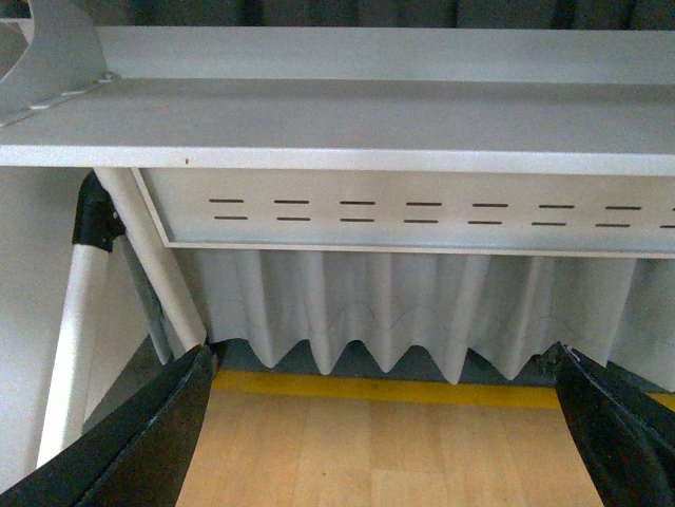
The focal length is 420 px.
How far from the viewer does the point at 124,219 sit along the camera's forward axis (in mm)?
542

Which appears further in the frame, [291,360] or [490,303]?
[291,360]

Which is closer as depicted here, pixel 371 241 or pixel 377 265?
pixel 371 241

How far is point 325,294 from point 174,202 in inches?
11.18

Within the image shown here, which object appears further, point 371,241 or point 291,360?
point 291,360

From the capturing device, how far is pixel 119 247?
2.170 feet

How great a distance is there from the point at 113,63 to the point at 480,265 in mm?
609

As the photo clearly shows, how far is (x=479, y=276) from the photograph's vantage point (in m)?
0.699

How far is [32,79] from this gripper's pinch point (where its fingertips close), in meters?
0.508

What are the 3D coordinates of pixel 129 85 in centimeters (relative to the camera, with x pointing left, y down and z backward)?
(25.5, -21.4, -51.2)

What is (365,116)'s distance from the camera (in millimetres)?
417

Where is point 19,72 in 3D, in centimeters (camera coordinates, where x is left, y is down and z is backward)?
(32.2, -19.0, -42.4)

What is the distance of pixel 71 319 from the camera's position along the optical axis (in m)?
0.503

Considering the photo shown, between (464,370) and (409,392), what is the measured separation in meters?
0.114

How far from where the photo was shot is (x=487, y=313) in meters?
0.714

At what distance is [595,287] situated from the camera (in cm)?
71.3

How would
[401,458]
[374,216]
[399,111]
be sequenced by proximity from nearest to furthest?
[399,111], [374,216], [401,458]

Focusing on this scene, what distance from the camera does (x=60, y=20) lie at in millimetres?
460

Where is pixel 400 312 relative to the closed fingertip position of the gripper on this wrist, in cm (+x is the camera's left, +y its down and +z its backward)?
(-10.1, 7.0, -63.2)

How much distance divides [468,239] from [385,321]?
0.212m

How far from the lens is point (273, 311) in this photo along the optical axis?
2.426 feet

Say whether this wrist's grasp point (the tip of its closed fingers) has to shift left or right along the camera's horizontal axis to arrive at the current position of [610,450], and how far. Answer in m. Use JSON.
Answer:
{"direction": "right", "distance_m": 0.043}

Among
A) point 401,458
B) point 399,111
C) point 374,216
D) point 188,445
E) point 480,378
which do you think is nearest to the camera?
point 188,445

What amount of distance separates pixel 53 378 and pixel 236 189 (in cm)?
31.1

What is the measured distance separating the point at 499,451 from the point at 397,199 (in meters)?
0.465

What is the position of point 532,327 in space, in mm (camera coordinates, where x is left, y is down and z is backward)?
(-309, 108, -663)

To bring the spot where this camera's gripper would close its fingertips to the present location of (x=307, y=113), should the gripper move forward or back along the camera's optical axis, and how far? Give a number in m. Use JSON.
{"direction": "forward", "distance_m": 0.320}
